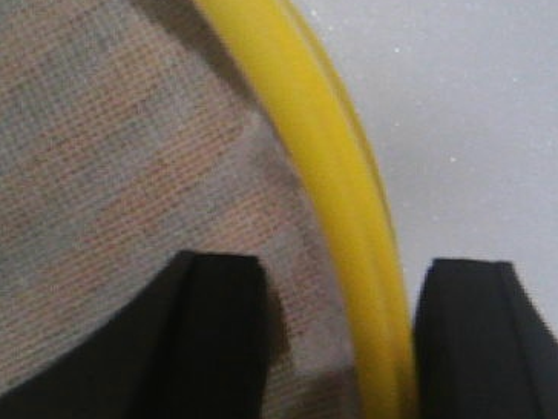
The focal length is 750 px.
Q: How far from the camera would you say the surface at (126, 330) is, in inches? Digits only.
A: 3.4
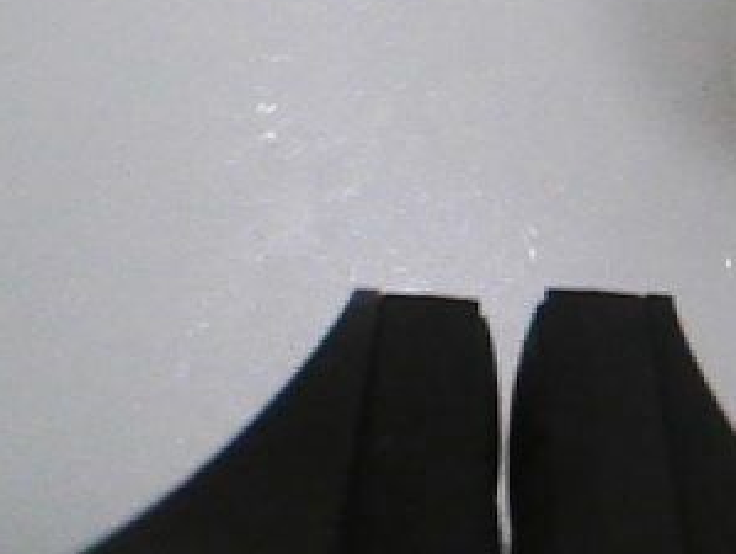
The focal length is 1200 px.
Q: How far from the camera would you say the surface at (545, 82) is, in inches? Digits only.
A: 19.9
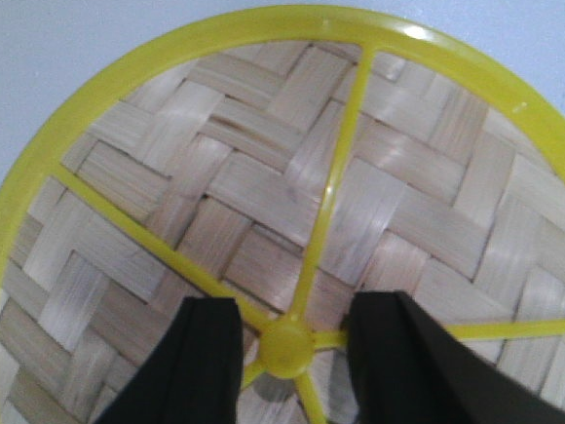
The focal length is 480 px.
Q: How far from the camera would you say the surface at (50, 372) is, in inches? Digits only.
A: 5.5
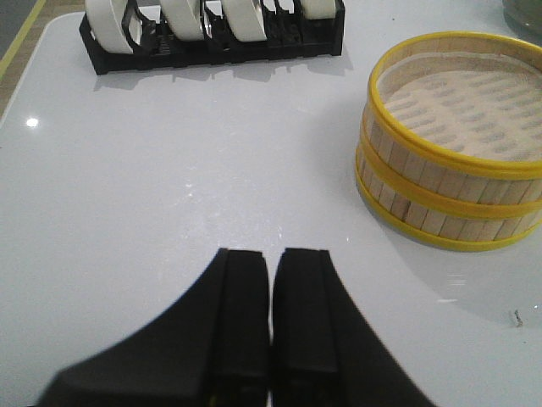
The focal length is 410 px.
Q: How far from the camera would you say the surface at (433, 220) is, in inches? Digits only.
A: 16.4
